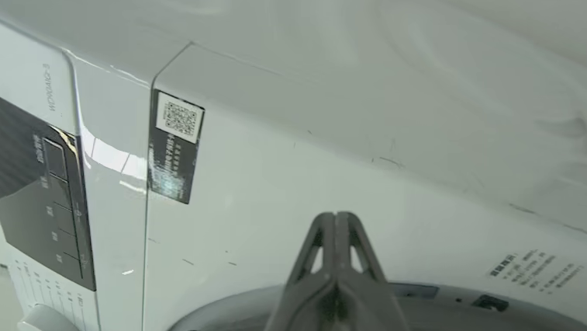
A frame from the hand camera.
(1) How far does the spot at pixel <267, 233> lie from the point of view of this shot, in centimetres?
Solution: That's 23.8 centimetres.
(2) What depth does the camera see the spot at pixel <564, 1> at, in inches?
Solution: Looks like 25.4 inches.
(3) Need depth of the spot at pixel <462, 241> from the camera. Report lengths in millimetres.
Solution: Around 212 millimetres.
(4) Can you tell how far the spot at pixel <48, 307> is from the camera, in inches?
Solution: About 13.5 inches.
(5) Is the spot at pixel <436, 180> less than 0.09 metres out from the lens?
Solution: no
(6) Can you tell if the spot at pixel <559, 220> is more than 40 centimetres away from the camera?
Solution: no
